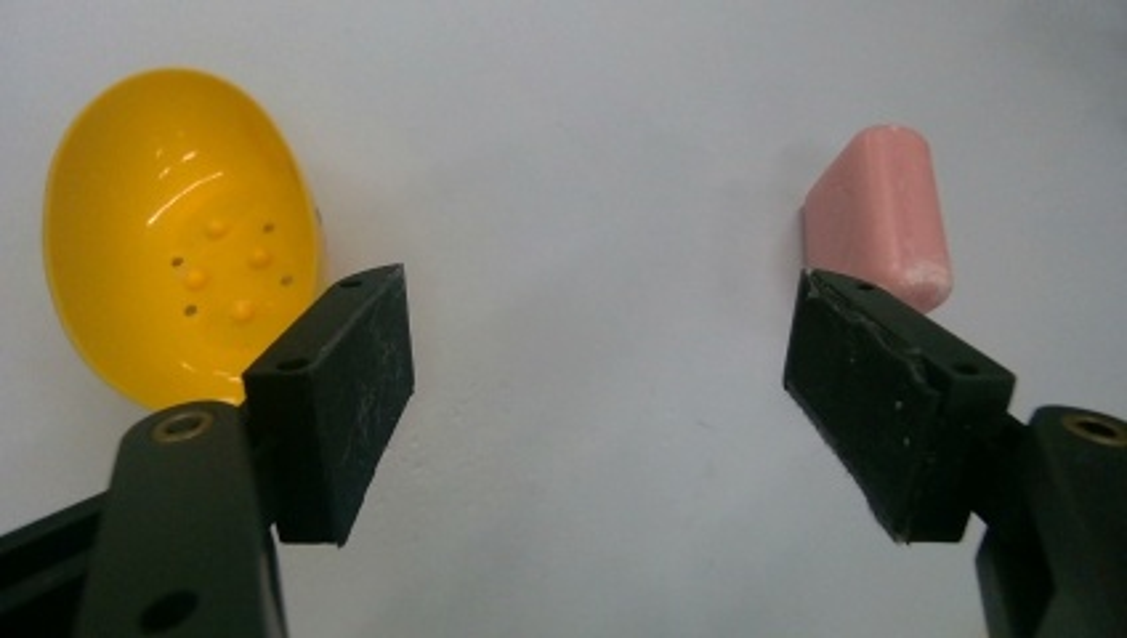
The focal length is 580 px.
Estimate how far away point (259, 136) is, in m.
0.201
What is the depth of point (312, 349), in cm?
7.7
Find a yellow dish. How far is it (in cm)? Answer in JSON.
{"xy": [179, 232], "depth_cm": 20.3}
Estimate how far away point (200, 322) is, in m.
0.192
